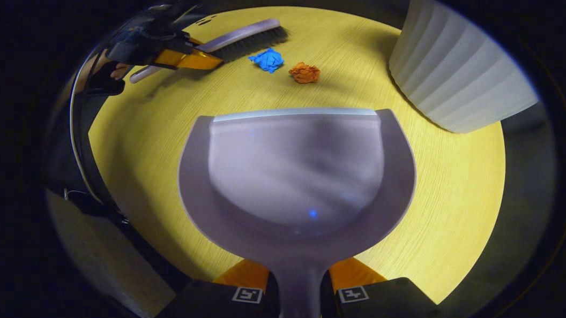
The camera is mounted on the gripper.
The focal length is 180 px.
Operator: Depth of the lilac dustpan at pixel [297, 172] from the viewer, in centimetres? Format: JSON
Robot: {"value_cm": 15.9}
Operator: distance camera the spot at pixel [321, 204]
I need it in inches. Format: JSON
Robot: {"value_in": 5.8}
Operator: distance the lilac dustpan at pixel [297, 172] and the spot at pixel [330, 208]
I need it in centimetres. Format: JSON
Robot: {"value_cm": 4.8}
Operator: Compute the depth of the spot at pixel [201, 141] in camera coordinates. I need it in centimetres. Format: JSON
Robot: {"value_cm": 16.2}
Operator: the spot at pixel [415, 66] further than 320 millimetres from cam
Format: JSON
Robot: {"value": false}
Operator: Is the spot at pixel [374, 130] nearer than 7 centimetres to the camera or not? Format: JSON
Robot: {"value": false}
